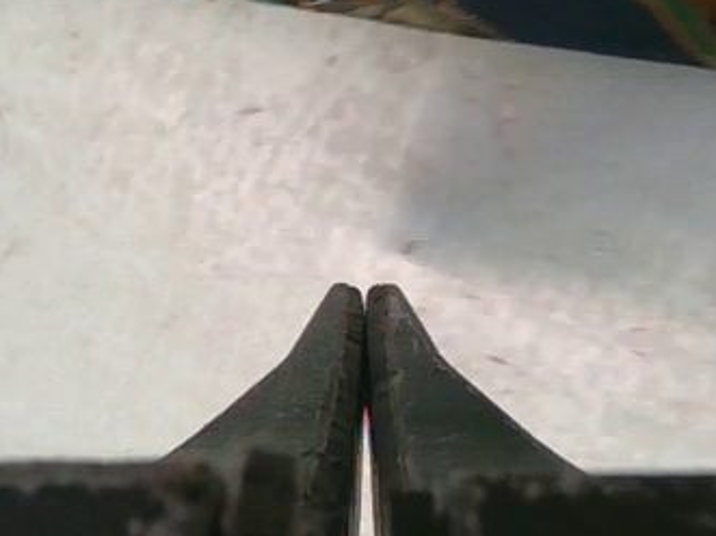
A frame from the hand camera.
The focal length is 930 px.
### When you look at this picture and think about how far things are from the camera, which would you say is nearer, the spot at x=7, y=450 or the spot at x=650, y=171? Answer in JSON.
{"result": "spot at x=650, y=171"}

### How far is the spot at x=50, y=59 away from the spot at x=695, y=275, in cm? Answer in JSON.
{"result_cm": 11.6}

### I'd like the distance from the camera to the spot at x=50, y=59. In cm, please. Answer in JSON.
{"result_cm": 16.5}

